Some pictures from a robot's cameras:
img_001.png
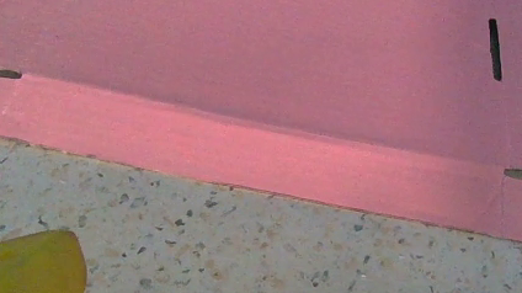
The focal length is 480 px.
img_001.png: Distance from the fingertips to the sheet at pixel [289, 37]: 14.5 cm.
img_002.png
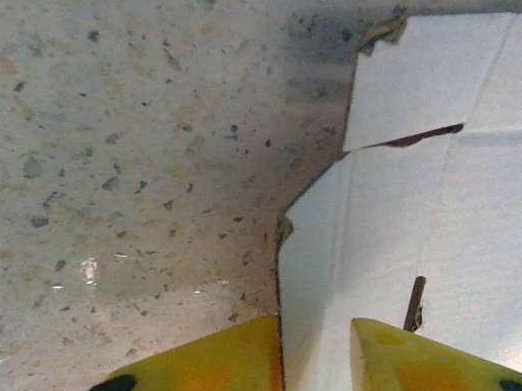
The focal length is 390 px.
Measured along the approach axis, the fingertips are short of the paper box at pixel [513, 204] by 4.5 cm.
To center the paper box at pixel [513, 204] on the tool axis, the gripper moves 6.3 cm right and 1.2 cm up.
